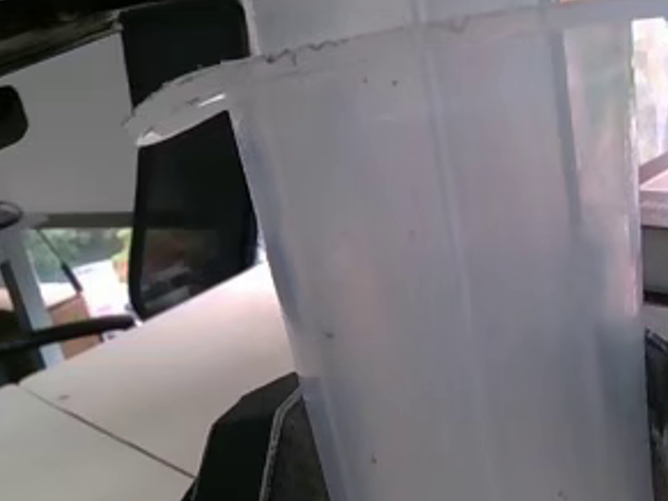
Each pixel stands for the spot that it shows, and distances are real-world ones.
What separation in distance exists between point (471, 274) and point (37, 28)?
0.117 metres

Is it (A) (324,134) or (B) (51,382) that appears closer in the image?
(A) (324,134)

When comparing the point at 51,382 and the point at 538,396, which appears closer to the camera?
the point at 538,396

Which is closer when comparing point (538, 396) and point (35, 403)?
point (538, 396)

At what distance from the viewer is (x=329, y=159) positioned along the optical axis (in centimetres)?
7.6

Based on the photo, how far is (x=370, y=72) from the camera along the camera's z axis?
7.2 centimetres

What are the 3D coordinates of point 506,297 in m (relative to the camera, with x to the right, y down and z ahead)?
(0.015, 0.004, 0.078)

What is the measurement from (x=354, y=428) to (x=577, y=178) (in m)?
0.030

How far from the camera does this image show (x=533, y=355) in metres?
0.079

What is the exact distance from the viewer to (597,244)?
78 mm

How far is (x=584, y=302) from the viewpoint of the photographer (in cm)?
7.9

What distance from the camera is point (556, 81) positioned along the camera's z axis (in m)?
0.074

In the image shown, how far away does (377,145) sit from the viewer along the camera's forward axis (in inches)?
2.91

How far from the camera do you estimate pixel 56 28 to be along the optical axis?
0.557 feet

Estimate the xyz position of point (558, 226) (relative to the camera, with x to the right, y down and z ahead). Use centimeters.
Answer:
(1.9, -0.2, 7.7)

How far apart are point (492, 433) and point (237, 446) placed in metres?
0.023

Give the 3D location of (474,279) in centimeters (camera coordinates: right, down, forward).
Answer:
(1.2, 0.2, 7.7)

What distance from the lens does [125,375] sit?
2.024ft

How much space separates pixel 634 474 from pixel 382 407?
25mm
